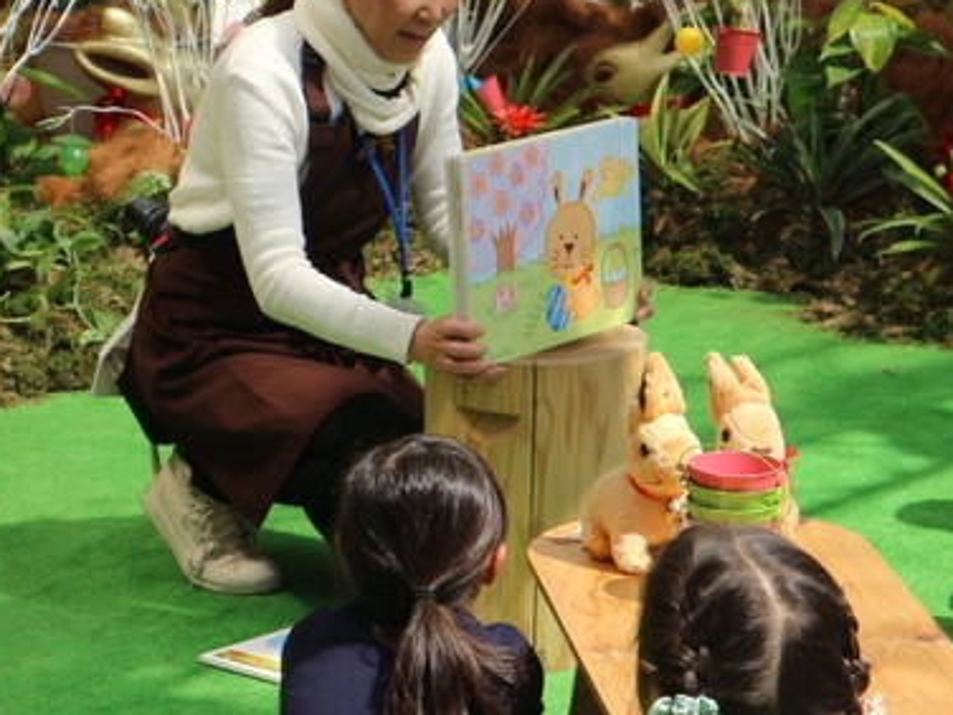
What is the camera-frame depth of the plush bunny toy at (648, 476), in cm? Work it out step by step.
Opposite edges: (673, 372), (597, 558)
Actual span parallel to the image plane ≈ 27.1 cm
Span in pixels = √((673 − 597)² + (558 − 372)²) = 201 px
Focal length ≈ 2270 px
Distance from the camera = focal length × actual span ÷ span in pixels = 2270 × 27.1 ÷ 201 = 306.1 cm
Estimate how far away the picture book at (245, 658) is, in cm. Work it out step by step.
Opposite edges: (199, 656), (282, 656)
Actual span parallel to the image plane ≈ 14.0 cm
Span in pixels = 282 − 199 = 83 px
Distance from the camera = focal length × actual span ÷ span in pixels = 2270 × 14.0 ÷ 83 = 382.9 cm
